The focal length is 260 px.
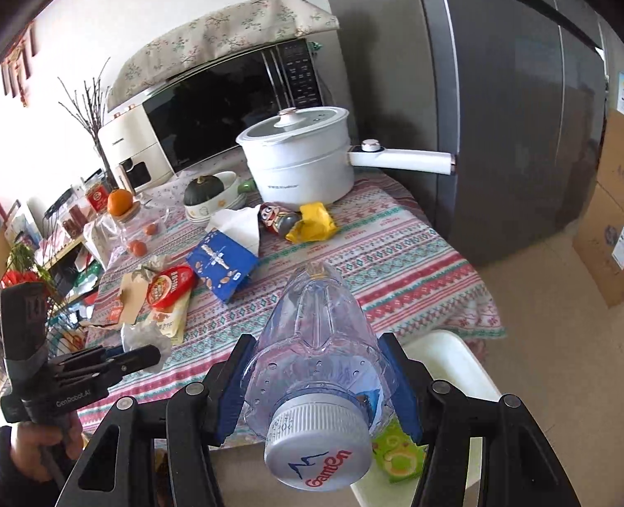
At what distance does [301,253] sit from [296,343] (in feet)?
1.138

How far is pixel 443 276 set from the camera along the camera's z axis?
0.329m

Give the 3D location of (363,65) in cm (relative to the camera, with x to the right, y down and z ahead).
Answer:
(15.1, -57.6, 60.9)

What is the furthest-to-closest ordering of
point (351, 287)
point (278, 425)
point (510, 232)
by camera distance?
point (510, 232) > point (351, 287) > point (278, 425)

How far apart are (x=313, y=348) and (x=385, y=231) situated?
36.7 centimetres

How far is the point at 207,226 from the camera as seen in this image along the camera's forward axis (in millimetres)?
525

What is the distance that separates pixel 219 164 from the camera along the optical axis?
0.664 m

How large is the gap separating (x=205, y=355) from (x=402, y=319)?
0.278 meters

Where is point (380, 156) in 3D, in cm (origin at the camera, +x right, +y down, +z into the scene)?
(12.7, -18.4, 44.1)

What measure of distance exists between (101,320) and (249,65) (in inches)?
27.64

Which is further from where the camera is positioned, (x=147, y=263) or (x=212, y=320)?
(x=147, y=263)

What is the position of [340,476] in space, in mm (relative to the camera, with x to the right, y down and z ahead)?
(9, 76, 62)

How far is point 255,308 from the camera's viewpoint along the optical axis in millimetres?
369

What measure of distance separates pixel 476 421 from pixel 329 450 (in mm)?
48

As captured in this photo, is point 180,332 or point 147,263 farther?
point 147,263

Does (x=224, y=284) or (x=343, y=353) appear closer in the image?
(x=343, y=353)

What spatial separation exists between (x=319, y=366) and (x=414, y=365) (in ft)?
0.121

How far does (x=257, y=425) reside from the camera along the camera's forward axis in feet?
0.291

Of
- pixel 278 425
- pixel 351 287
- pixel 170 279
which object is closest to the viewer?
pixel 278 425

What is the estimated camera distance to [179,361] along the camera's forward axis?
326 mm

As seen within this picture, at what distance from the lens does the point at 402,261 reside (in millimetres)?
368

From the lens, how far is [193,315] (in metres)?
0.389

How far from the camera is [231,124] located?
586 millimetres
